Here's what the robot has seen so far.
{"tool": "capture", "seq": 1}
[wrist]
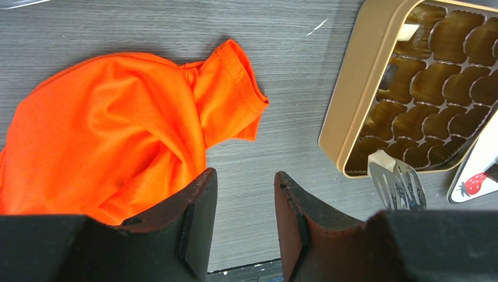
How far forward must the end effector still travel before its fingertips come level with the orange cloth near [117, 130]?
Roughly 7.0cm ahead of the tips.
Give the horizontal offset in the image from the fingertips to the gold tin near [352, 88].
Maybe 10.5cm to the right.
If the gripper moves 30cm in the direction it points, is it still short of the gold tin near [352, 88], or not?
nope
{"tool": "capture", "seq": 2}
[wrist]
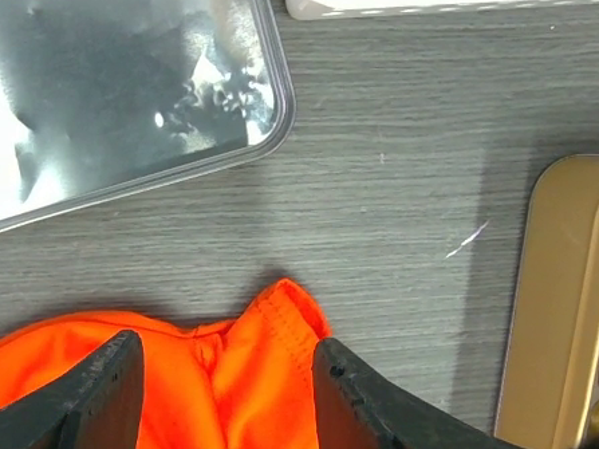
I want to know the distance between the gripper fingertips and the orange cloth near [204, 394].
Distance is 10.8cm.
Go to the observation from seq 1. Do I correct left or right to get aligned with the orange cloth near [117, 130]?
Pretty sure it's left.
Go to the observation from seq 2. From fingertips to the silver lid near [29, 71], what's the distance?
The fingertips are 15.1cm from the silver lid near [29, 71].
